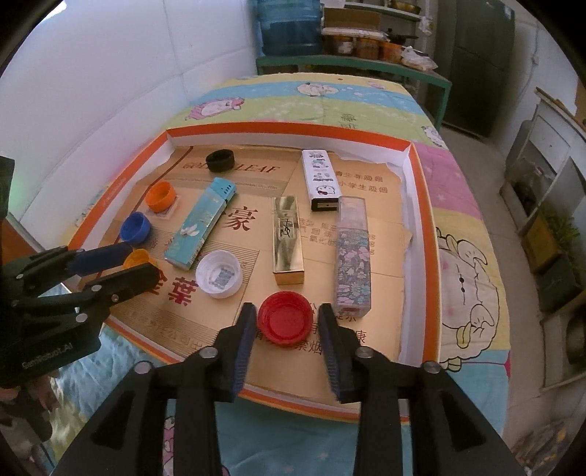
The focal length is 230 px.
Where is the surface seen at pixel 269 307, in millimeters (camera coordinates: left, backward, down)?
(11, -124, 32)

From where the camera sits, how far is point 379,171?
0.199 metres

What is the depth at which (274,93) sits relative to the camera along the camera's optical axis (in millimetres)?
363

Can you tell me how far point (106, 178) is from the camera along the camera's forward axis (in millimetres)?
263

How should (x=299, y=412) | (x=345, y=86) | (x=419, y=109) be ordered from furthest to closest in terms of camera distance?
(x=345, y=86) > (x=419, y=109) > (x=299, y=412)

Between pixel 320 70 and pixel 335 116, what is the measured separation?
4.215 ft

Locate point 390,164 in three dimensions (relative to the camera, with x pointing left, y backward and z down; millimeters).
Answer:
(-103, -202, -87)

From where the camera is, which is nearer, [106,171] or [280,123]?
[280,123]

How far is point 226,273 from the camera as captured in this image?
0.146m

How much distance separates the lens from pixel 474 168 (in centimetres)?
104.1

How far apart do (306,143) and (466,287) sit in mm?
203

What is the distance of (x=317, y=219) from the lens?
0.169m

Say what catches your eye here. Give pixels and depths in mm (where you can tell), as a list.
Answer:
- red cap (286, 322): 123 mm
- floral clear box (353, 256)
- white cartoon box (322, 179): 177 mm
- cartoon quilt (469, 256): 145 mm
- gold box (288, 240): 139 mm

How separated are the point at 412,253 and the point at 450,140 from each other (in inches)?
69.72

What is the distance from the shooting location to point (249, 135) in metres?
0.228

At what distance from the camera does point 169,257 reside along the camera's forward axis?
0.483ft

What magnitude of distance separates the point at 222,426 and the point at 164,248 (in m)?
0.139

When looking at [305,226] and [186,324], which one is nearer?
[186,324]
